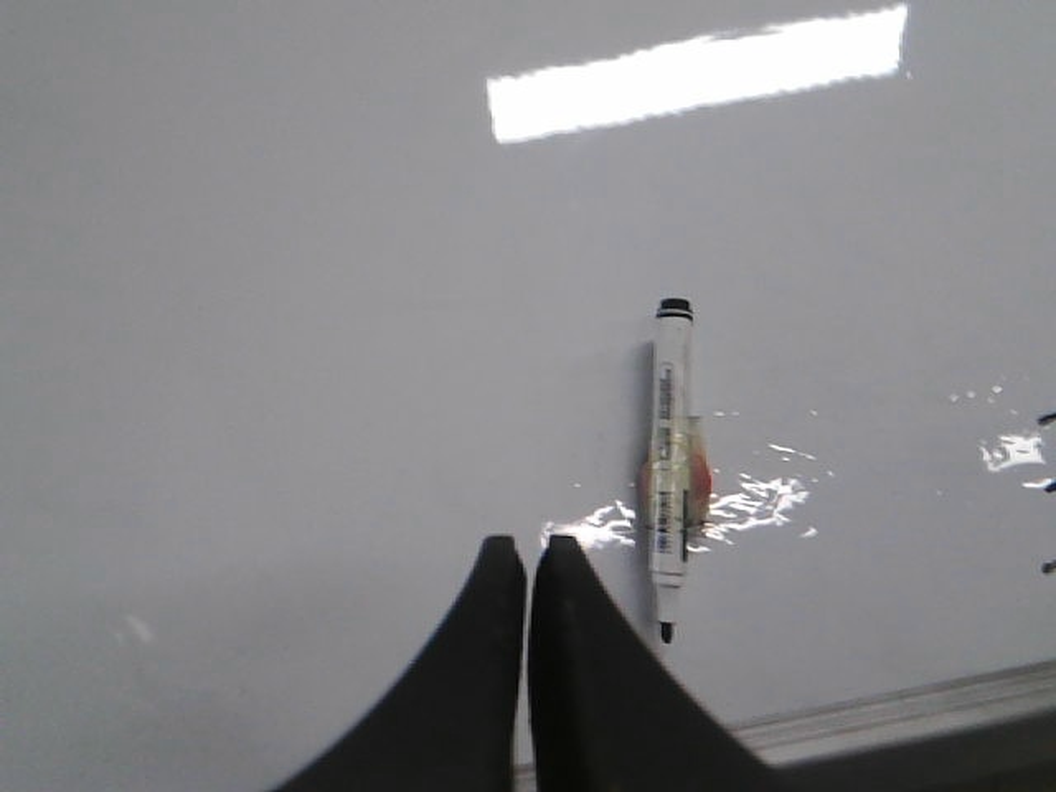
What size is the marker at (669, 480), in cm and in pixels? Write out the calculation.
Physical size ≈ 13.7 cm
Edge pixels: (668, 642), (671, 299)
Apparent size = sqrt((671 - 668)^2 + (642 - 299)^2) = 343 px
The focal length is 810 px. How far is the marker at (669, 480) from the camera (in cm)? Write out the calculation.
Depth = focal length * physical size / apparent size = 810 * 13.7 / 343 = 32.4 cm
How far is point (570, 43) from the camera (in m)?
0.382
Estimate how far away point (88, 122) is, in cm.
36.1
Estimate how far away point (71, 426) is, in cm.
33.5
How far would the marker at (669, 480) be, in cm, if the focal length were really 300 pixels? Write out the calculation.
Depth = focal length * physical size / apparent size = 300 * 13.7 / 343 = 12.0 cm
